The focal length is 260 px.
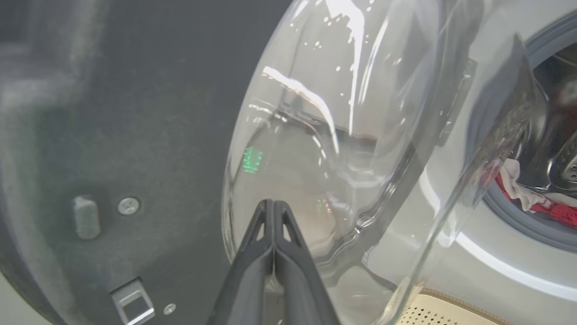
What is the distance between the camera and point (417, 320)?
1.475ft

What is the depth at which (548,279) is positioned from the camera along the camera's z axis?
1.112 ft

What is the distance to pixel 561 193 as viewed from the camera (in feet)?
1.126

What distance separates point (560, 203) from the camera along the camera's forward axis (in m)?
0.339

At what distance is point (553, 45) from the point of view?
0.905ft

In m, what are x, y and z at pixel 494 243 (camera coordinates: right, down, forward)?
(0.306, 0.120, 0.369)

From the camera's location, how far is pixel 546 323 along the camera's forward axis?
35.9cm

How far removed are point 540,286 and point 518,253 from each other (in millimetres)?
57

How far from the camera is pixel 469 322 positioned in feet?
1.302

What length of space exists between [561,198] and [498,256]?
11.4cm

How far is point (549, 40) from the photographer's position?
27.5 cm

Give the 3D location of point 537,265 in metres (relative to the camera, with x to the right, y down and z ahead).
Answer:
(0.352, 0.145, 0.343)

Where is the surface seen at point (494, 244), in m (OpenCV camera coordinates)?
(0.307, 0.122, 0.369)

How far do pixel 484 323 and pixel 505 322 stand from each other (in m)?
0.029

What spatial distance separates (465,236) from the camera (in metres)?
0.388
